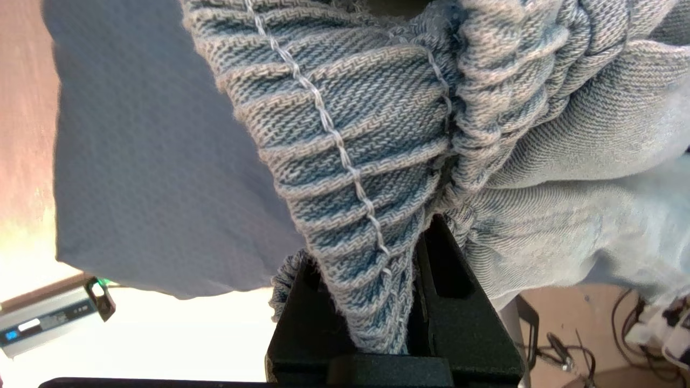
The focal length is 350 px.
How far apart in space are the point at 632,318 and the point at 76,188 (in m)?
1.374

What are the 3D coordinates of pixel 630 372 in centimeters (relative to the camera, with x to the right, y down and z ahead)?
(90.4, 54.9, 109.5)

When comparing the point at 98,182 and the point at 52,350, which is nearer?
the point at 98,182

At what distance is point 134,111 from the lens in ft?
0.748

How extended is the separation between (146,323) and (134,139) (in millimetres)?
754

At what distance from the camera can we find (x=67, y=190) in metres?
0.239

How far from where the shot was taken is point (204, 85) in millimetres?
233

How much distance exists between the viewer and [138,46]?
8.69 inches

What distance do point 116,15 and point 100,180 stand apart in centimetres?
10.6

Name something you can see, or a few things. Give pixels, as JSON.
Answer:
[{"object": "gathered elastic waistband", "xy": [345, 162]}]

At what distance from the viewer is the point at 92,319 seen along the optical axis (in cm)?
79.8

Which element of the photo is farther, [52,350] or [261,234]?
[52,350]

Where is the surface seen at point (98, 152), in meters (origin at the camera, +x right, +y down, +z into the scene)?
(-0.164, -0.031, 0.231)

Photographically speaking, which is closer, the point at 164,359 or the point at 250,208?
the point at 250,208

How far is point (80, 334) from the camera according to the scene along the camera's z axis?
80.1 cm

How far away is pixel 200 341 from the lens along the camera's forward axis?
2.775ft

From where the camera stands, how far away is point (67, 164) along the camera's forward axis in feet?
0.768

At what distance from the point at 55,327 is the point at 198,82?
0.830 meters
